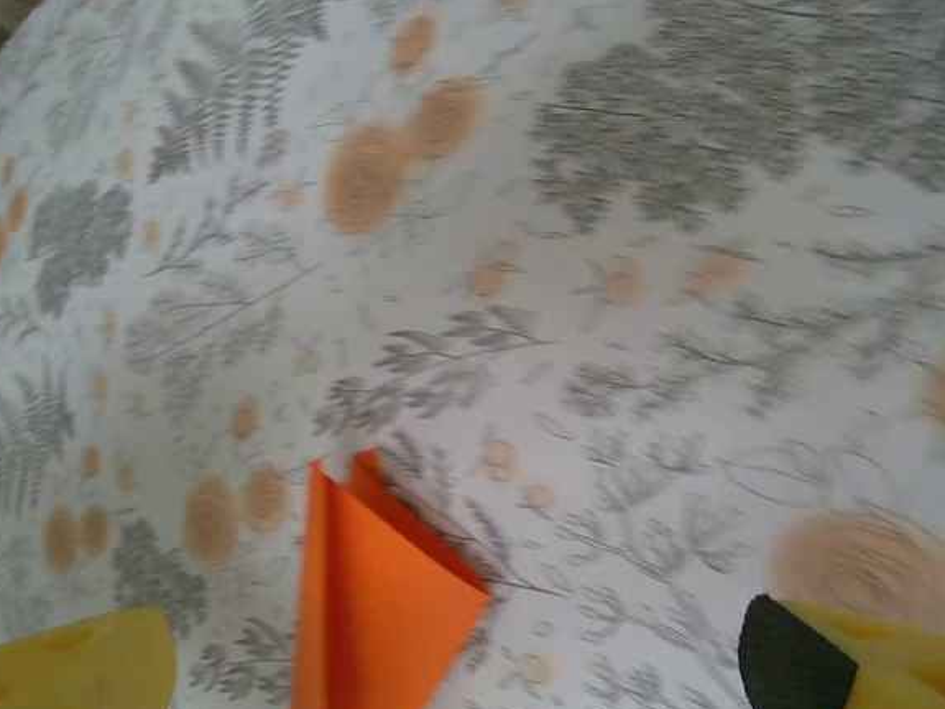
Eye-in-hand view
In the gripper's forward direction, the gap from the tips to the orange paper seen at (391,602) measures 9.9 centimeters.
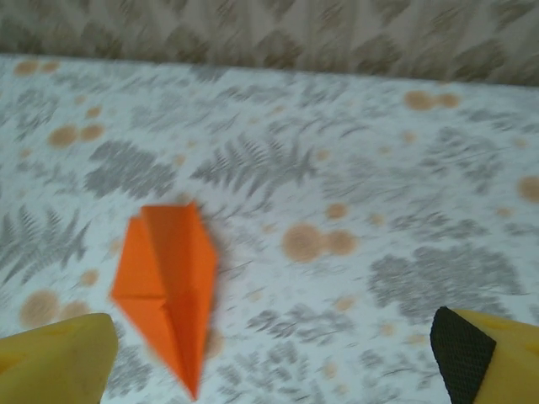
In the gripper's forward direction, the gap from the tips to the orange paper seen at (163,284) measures 18.1 centimeters.
